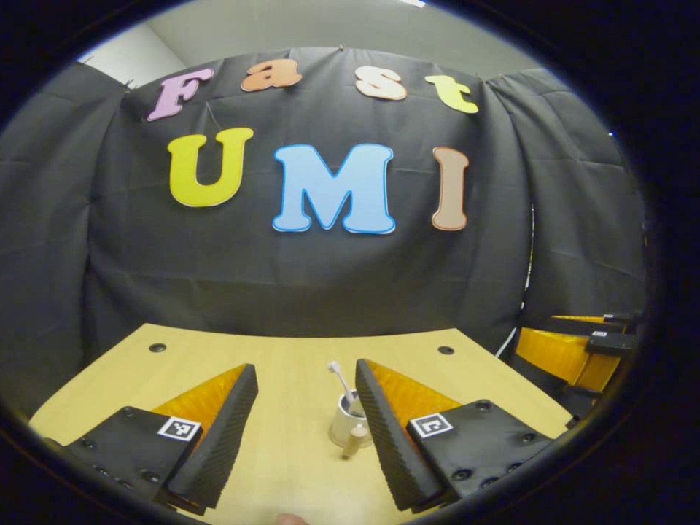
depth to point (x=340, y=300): 78.0 cm
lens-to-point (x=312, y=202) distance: 67.4 cm
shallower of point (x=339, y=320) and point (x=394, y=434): point (x=394, y=434)
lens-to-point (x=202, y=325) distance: 68.5 cm
